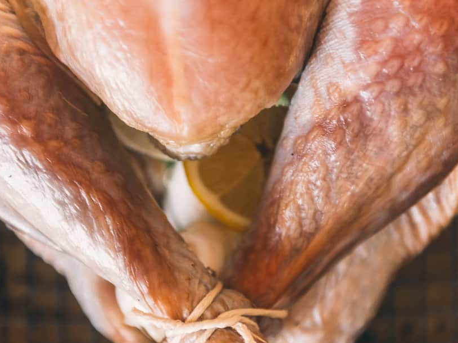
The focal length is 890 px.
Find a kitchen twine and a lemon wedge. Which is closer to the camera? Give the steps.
Kitchen twine: at (209, 324), depth ~ 38.5 cm
Lemon wedge: at (229, 182), depth ~ 46.2 cm
Comparison: 38.5 < 46.2
Answer: kitchen twine
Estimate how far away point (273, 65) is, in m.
0.374
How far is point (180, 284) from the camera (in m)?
0.395
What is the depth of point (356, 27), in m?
0.392
